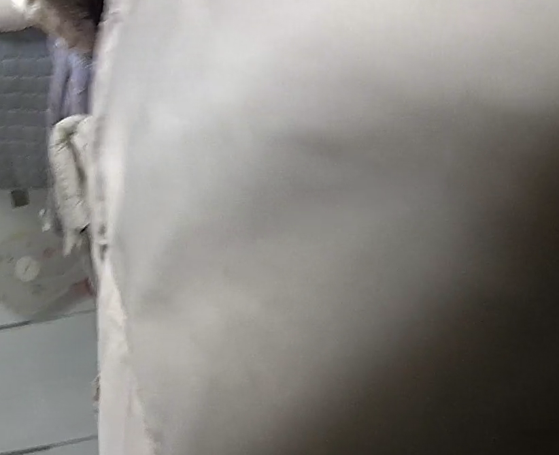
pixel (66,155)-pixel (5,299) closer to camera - pixel (66,155)
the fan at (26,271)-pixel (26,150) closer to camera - pixel (26,150)
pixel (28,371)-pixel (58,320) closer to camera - pixel (28,371)
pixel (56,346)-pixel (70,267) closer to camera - pixel (56,346)
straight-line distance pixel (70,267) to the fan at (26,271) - 27 cm
